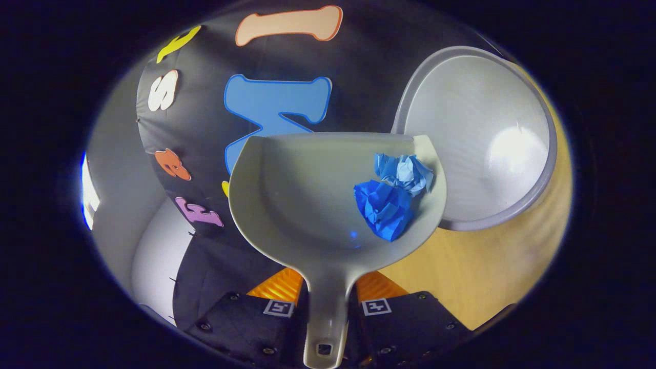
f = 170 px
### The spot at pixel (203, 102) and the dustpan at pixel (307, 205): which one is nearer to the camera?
the dustpan at pixel (307, 205)

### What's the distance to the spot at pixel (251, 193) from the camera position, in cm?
about 17.1 cm

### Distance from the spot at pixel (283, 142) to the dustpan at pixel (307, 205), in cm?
about 9.0 cm

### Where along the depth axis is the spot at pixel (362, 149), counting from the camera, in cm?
about 17.8 cm

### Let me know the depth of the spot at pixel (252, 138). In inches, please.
about 7.1 in

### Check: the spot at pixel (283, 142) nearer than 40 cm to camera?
yes

